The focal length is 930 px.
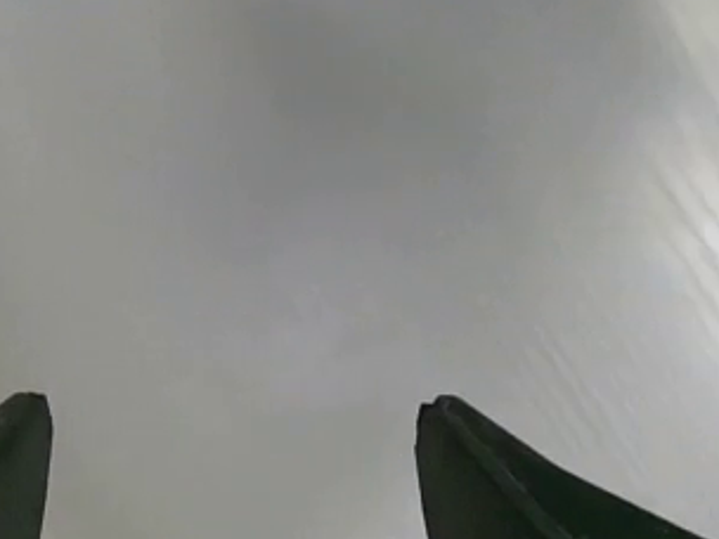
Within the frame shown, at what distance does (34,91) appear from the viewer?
1.081 ft

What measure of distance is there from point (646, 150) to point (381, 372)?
0.371 ft

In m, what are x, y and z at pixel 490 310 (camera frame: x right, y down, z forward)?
(0.043, 0.014, 0.316)

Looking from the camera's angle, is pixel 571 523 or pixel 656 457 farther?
pixel 656 457

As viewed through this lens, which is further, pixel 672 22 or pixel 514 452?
pixel 672 22

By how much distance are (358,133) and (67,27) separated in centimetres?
11.1

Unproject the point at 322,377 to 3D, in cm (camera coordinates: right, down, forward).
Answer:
(-1.4, 3.9, 33.5)

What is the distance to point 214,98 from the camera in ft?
1.038

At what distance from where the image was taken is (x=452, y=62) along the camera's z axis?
29.8 cm

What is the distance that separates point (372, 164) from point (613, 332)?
3.72 inches

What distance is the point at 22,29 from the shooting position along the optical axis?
0.324 m

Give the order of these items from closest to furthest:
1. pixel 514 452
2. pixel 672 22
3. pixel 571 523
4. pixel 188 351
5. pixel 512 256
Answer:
pixel 571 523
pixel 514 452
pixel 672 22
pixel 512 256
pixel 188 351

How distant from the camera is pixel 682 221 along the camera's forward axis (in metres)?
0.297

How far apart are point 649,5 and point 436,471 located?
0.193 meters

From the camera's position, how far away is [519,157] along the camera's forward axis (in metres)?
0.301

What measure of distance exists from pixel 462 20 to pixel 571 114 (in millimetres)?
44

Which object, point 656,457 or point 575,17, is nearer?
point 575,17

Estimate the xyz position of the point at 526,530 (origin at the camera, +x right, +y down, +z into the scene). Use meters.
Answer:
(0.017, 0.026, 0.096)

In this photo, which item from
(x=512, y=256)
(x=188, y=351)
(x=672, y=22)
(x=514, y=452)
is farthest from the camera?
(x=188, y=351)

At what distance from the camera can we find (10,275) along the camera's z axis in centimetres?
35.2

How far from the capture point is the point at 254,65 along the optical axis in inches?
12.23

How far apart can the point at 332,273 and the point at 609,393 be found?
9.9 centimetres

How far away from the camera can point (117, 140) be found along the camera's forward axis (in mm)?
328
